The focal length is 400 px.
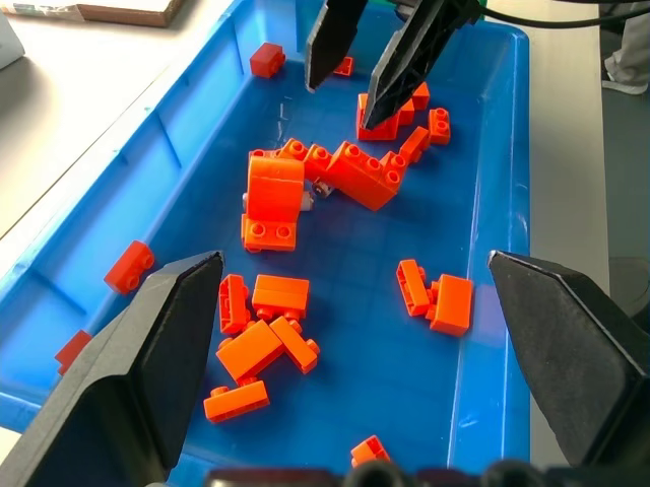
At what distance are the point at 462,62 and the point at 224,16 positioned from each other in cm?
18.2

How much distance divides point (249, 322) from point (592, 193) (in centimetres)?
25.0

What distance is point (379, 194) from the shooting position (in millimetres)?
247

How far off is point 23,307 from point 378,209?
0.194 meters

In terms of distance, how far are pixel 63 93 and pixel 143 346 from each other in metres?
0.349

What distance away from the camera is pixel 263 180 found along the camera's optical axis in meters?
0.209

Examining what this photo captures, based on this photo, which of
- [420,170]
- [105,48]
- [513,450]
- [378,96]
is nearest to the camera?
[513,450]

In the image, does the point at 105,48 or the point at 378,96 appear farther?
the point at 105,48

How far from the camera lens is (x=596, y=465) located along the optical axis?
0.063 meters

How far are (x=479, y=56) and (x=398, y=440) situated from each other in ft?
0.911

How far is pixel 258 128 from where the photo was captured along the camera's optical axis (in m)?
0.300

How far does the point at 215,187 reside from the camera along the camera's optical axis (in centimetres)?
26.8

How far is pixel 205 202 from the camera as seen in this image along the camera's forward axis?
0.857 ft

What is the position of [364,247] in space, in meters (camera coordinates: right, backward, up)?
(0.024, -0.247, -0.001)

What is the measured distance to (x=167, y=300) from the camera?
7.0cm

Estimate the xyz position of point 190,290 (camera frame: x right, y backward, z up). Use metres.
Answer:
(-0.026, -0.078, -0.009)

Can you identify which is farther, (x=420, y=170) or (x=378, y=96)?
(x=420, y=170)

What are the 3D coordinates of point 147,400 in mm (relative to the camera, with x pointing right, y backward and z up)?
(-27, -61, -24)

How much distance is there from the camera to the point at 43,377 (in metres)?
0.183

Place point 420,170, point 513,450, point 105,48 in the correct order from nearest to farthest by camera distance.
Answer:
point 513,450 < point 420,170 < point 105,48

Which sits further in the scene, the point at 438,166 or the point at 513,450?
the point at 438,166

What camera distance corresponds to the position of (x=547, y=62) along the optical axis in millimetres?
362

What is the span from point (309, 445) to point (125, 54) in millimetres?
351
